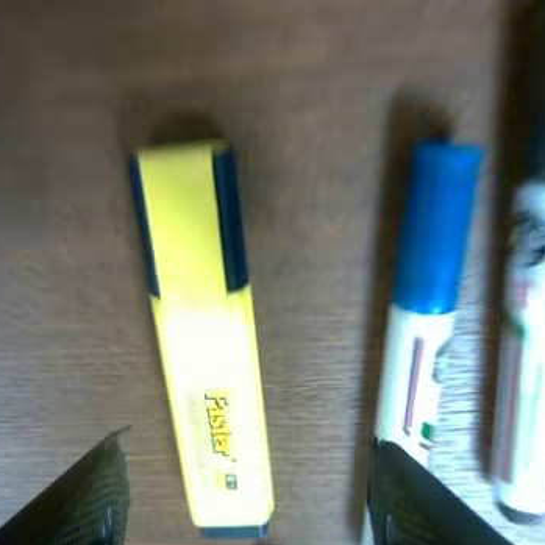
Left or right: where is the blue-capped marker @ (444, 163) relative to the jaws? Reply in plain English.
Right, no doubt.

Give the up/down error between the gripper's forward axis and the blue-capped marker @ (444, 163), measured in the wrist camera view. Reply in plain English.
It's 4.9 cm up.

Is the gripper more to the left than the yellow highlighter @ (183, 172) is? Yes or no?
no

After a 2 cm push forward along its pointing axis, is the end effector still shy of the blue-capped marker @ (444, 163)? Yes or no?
yes

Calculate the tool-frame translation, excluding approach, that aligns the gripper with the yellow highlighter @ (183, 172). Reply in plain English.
It's 1.4 cm left and 4.7 cm up.

